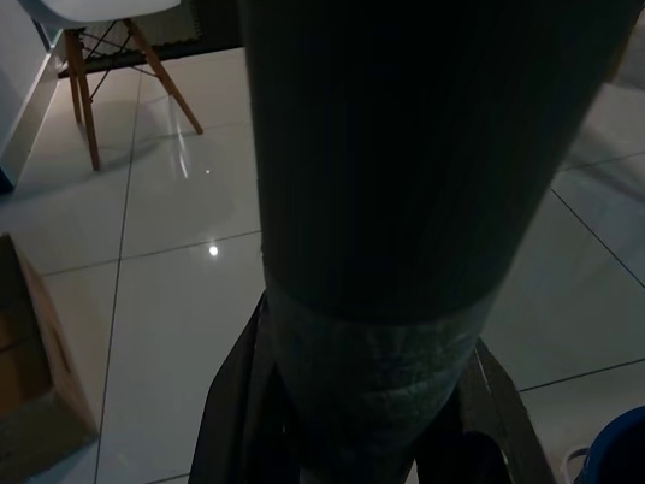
Measured from the camera, the point at (x=425, y=175) is 5 cm away.
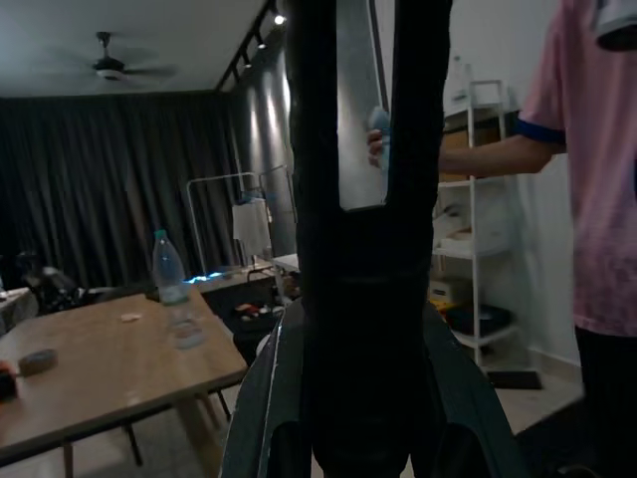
Measured from the camera, the point at (x=616, y=280) is 65 cm away.
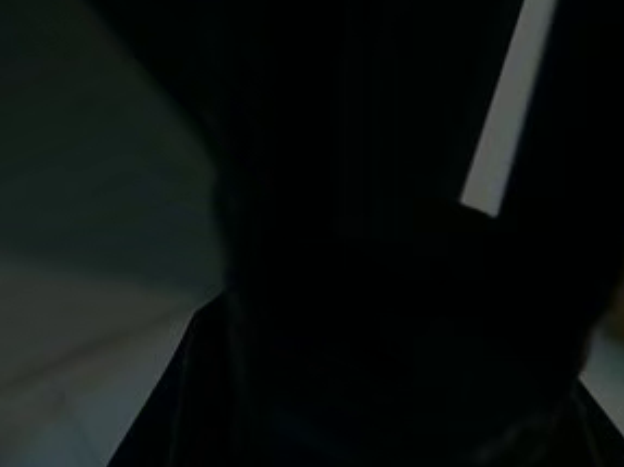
Measured from the camera, the point at (x=77, y=361) is 89 cm away.
